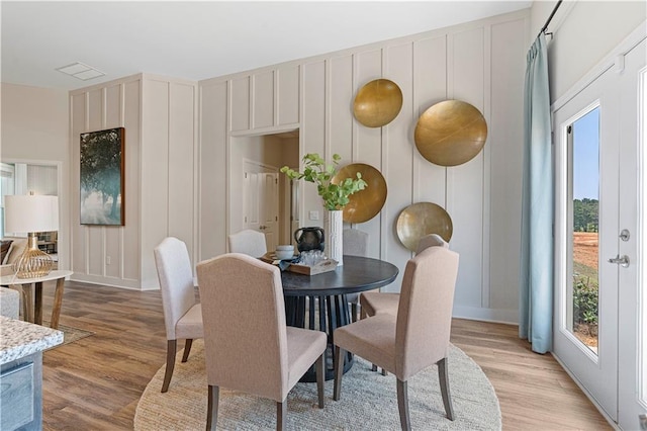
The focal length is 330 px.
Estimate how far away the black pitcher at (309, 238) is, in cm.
242.6
